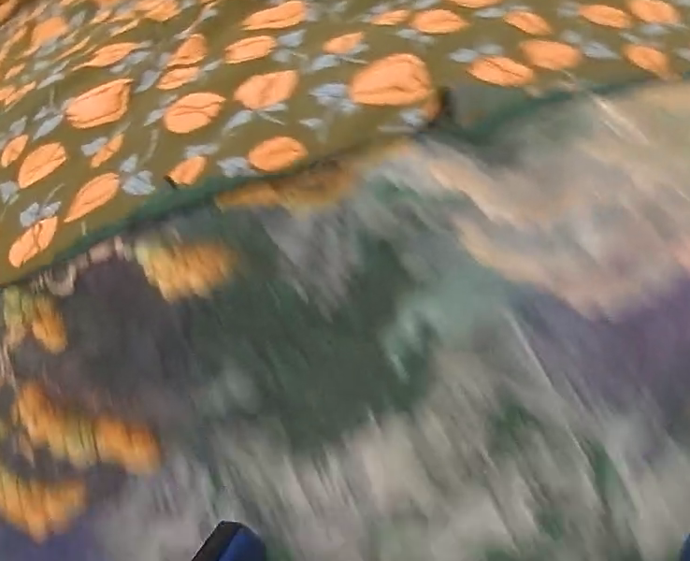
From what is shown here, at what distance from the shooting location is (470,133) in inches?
7.47

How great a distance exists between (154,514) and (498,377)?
8.9 cm

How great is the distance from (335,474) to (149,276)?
92 mm

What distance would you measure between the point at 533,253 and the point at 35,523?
0.155 m

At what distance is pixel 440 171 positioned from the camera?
17.8cm

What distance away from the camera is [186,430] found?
13.9 centimetres

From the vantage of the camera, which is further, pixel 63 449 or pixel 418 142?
pixel 418 142

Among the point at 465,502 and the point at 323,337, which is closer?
the point at 465,502

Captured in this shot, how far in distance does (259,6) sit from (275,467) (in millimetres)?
431

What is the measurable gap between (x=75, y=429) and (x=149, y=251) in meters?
0.062

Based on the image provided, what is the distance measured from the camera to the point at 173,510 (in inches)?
4.93

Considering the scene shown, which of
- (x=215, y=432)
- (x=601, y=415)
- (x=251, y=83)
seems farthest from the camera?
(x=251, y=83)

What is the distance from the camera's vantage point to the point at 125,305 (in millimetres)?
172

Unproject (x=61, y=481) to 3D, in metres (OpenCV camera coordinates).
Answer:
(-0.080, 0.049, 0.137)

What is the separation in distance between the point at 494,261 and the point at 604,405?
0.166 ft

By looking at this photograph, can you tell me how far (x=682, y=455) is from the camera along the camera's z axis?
0.105m

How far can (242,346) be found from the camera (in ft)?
0.496

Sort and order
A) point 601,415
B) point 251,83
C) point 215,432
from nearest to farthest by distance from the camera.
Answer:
point 601,415
point 215,432
point 251,83

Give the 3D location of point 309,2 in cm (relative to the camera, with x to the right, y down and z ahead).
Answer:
(-3.8, -22.8, 43.6)

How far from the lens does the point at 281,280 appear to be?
0.163 metres

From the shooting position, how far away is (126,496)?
0.427ft

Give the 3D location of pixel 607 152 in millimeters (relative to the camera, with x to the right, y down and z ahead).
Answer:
(84, -45, 174)

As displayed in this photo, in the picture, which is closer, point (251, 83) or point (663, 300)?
point (663, 300)
